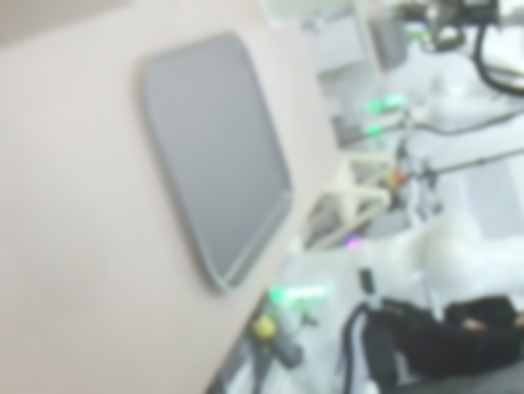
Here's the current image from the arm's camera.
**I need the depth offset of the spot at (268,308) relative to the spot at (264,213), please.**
315 mm.

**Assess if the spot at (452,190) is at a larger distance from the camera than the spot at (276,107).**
Yes.

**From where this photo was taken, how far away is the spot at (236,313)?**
688 mm.

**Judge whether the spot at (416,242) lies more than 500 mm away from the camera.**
Yes.

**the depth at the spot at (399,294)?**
1181 mm.

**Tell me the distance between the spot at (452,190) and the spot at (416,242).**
1976 mm.

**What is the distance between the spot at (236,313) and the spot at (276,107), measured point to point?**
399 mm.

